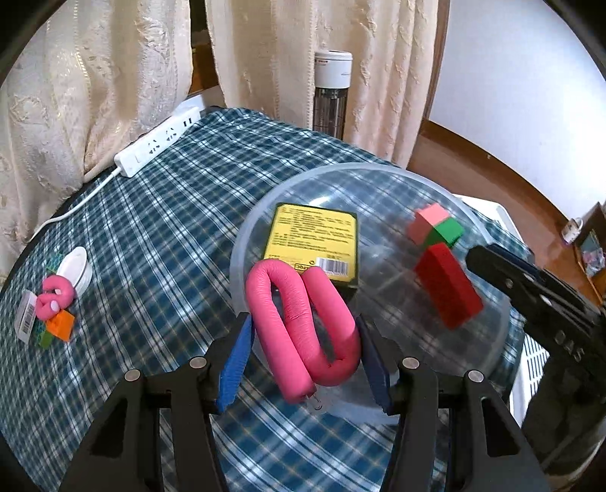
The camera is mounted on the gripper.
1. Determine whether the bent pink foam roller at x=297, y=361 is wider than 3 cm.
yes
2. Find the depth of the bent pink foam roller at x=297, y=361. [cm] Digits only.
9.6
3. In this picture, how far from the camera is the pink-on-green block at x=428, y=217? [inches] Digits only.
7.1
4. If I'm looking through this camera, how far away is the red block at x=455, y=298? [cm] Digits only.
14.2
